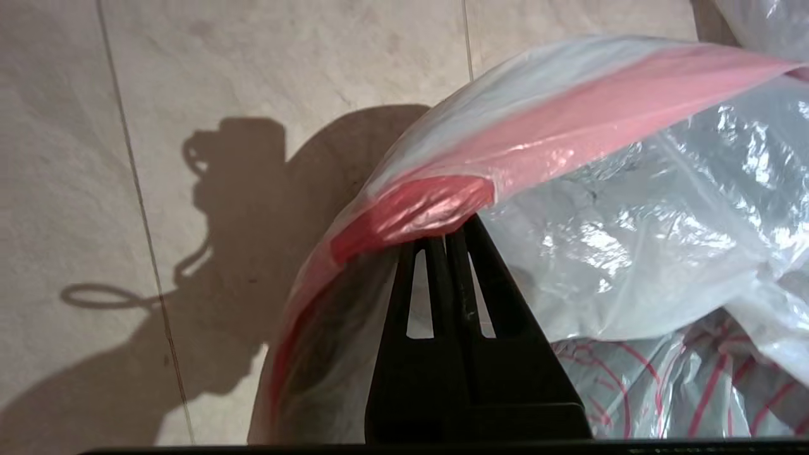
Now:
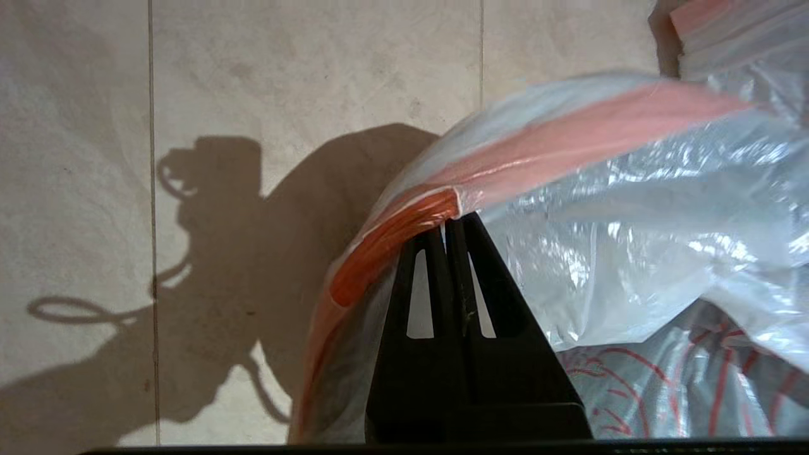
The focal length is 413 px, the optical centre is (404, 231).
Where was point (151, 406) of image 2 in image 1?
[173, 378]
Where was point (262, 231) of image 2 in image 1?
[252, 196]
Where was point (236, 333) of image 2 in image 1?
[240, 301]
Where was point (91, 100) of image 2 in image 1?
[52, 83]
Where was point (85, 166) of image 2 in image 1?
[61, 153]
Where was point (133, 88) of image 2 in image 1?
[91, 64]
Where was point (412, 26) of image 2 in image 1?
out of view
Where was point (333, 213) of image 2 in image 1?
[322, 168]
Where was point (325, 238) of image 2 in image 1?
[318, 195]
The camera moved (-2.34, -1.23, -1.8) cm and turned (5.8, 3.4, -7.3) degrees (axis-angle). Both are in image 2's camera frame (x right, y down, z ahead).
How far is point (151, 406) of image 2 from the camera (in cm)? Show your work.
Match in image 1: (173, 378)
Lens distortion: small
Without the rotation = (173, 378) rotated by (-5.8, -3.4, 7.3) degrees = (108, 398)
Shift in x = 108 - 151 = -43 px
Pixels from centre = 108 - 404 = -296 px
Depth = (focal length · move right - pixels from centre · move ahead) / shift = (413 · (-2.34) - (-296) · (-1.8)) / (-43) = (-966.42 - 532.8) / (-43) = -1499.22 / (-43) = 34.9 cm
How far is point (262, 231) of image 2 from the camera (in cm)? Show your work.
Match in image 1: (252, 196)
Lens distortion: small
Without the rotation = (252, 196) rotated by (-5.8, -3.4, 7.3) degrees = (228, 217)
Shift in x = 228 - 262 = -34 px
Pixels from centre = 228 - 404 = -176 px
Depth = (focal length · move right - pixels from centre · move ahead) / shift = (413 · (-2.34) - (-176) · (-1.8)) / (-34) = (-966.42 - 316.8) / (-34) = -1283.22 / (-34) = 37.7 cm
